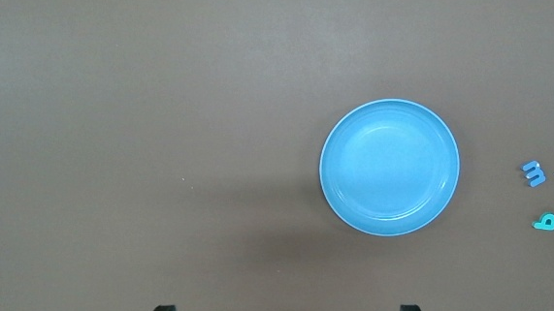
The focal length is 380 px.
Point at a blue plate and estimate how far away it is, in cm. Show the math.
Location: (389, 165)
Endpoints: (340, 216), (439, 117)
Size in pixels = √((439 − 340)² + (216 − 117)²) = 140 px
True size ≈ 19.6 cm
Depth = focal length × true size / size in pixels = 380 × 19.6 / 140 = 53.2 cm
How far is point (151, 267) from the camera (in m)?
0.58
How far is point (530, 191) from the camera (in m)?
0.56
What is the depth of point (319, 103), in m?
0.54
